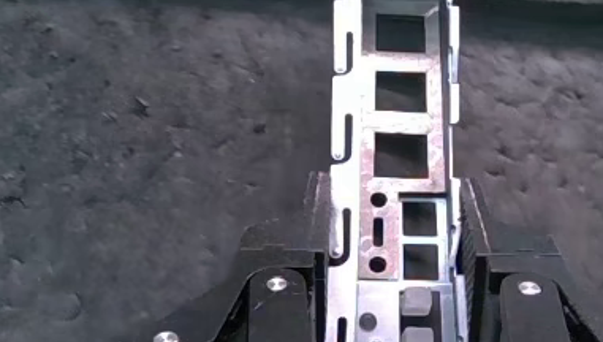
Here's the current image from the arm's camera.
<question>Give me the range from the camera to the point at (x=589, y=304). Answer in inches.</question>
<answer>4.3</answer>
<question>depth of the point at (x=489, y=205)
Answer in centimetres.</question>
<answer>18.7</answer>
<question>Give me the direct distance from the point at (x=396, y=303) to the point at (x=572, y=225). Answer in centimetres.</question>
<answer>7.4</answer>
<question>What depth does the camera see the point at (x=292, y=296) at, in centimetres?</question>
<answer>11.1</answer>
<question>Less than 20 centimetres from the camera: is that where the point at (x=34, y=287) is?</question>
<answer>Yes.</answer>
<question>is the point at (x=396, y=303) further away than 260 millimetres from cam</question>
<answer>No.</answer>
